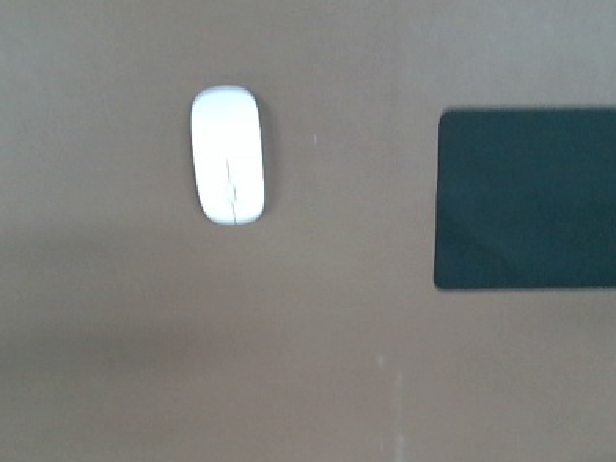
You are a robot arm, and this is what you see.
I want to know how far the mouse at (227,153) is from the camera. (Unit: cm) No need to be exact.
52cm from the camera.

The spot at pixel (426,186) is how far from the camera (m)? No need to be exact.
0.54m, roughly.

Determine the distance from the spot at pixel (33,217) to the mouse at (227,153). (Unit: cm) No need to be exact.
Straight line: 19cm.

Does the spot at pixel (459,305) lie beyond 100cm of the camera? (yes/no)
No.

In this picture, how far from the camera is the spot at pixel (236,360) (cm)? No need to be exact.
Looks like 57cm.

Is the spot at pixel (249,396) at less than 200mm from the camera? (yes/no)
No.

